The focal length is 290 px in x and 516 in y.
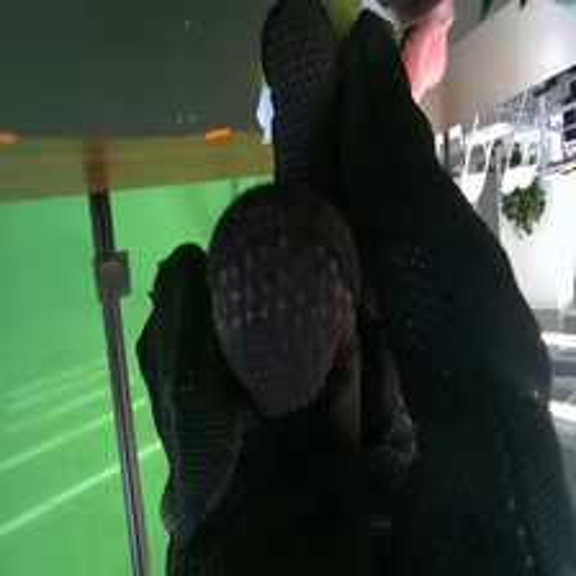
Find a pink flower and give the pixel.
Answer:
[428,52]

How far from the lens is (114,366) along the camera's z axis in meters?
0.345

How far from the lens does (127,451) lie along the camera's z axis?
35.2cm
